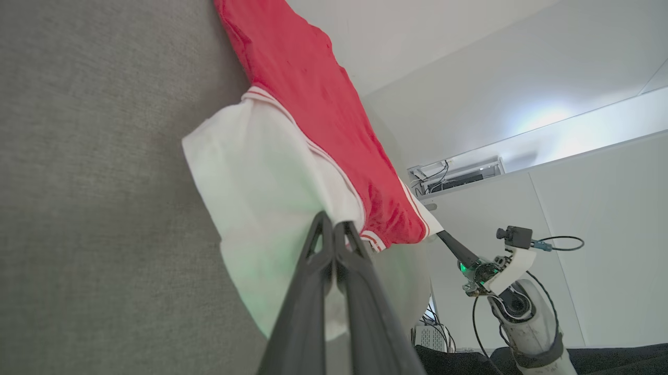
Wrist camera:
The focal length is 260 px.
### How much distance lies between the spot at pixel (226, 137) and the spot at pixel (586, 197), point to point, in centimetres? Roughly is fine.
146 centimeters

### Which is the far one, the spot at pixel (456, 175) or the spot at pixel (586, 197)?
the spot at pixel (456, 175)

### which of the spot at pixel (227, 186) and the spot at pixel (212, 65) does the camera see from farther away
the spot at pixel (212, 65)

